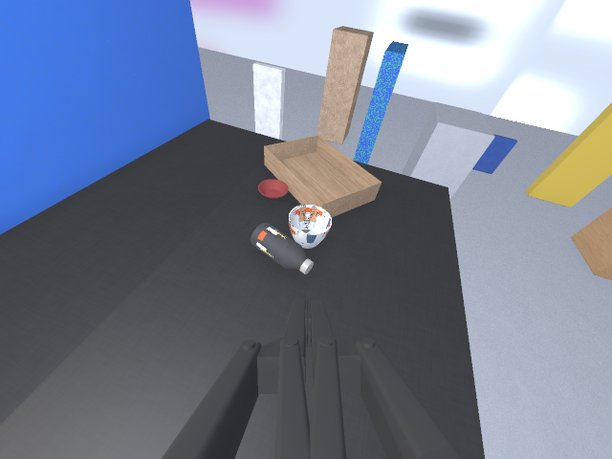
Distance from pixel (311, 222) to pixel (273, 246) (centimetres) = 13.8
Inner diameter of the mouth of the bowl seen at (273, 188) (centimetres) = 7.8
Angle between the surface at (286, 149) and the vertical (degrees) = 0
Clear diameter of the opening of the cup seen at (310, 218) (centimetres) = 9.3
